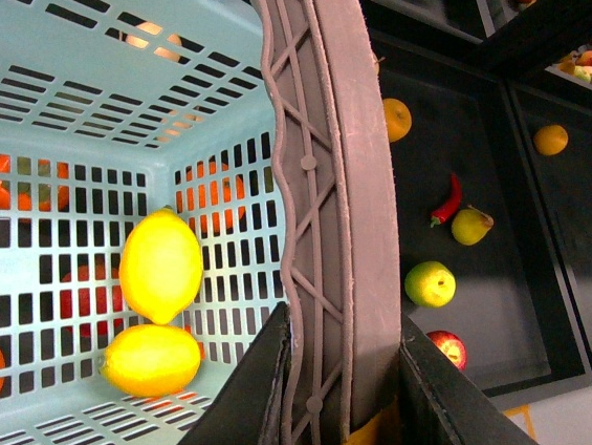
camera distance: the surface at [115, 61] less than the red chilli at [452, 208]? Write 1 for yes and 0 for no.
1

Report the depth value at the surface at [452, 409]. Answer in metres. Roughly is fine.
approximately 0.07 metres

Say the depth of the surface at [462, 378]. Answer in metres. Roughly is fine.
approximately 0.07 metres

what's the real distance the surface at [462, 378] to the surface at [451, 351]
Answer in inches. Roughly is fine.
approximately 26 inches

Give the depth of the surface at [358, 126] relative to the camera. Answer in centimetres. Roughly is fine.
approximately 8 centimetres

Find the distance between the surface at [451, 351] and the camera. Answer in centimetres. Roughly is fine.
approximately 66 centimetres

